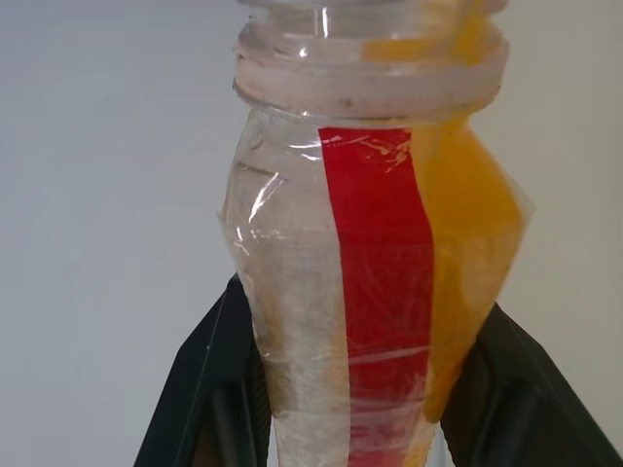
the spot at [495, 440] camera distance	63 mm.
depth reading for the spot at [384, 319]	62 mm.
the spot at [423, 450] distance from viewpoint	79 mm.
